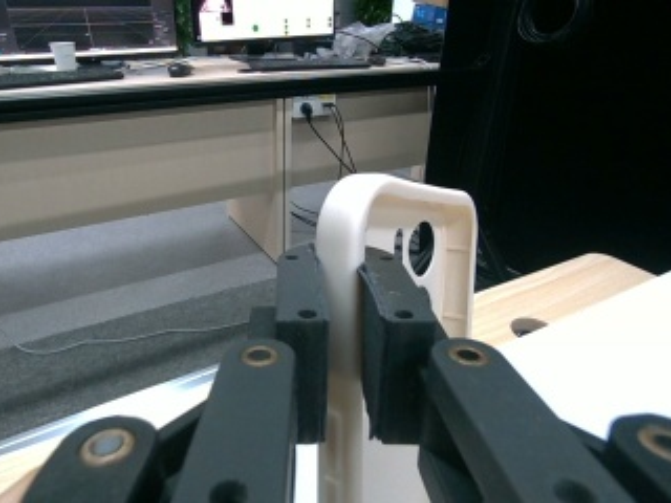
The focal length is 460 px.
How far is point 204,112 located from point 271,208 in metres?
0.478

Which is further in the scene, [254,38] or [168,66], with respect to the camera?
[254,38]

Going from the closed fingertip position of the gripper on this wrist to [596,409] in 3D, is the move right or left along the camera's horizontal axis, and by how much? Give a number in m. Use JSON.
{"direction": "right", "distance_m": 0.216}

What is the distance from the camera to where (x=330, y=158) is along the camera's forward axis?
1.731 metres

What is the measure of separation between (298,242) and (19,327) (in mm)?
1100

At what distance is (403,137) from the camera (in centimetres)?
187.9

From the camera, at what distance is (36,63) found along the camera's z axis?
1.394 metres

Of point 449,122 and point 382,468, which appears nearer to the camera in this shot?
point 382,468

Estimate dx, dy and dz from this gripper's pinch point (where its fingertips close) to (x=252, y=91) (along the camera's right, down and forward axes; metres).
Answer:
(-0.182, -0.355, 0.860)

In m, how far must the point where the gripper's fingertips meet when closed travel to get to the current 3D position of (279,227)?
1.673

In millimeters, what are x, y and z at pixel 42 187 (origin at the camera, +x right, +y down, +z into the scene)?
(-861, -189, 1258)

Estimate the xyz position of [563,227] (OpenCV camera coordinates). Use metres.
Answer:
(0.633, -0.068, 1.328)

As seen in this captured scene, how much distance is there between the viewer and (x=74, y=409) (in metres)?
1.168

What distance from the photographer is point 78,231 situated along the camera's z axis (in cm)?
202.0

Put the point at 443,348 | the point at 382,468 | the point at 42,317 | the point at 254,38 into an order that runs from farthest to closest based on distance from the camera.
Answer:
1. the point at 254,38
2. the point at 42,317
3. the point at 382,468
4. the point at 443,348

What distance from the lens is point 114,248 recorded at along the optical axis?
191.3cm

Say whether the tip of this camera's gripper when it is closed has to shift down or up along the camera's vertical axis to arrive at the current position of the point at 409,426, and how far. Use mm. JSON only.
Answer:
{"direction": "down", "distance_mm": 25}

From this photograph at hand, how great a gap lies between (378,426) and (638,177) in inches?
49.90

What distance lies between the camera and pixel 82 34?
1430 millimetres

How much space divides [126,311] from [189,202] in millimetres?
446

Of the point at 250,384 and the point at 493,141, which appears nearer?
the point at 250,384

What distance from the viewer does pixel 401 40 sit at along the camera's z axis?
1866mm

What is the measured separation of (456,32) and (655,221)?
682mm

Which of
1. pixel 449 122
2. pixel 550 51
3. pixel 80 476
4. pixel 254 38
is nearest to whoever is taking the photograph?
pixel 80 476

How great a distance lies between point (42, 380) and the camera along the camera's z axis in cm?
124.7

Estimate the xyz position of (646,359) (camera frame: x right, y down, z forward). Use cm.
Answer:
(29.6, 10.3, 45.8)

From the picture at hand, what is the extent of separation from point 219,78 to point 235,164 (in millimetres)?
620
